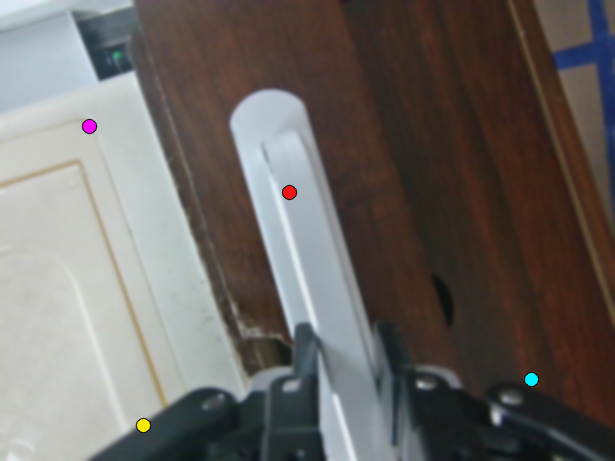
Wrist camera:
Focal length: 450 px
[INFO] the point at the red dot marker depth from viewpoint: 0.145 meters
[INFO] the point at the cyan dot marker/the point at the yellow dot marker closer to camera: The point at the yellow dot marker
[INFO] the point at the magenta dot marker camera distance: 0.220 meters
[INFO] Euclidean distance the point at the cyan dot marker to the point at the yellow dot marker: 0.205 meters
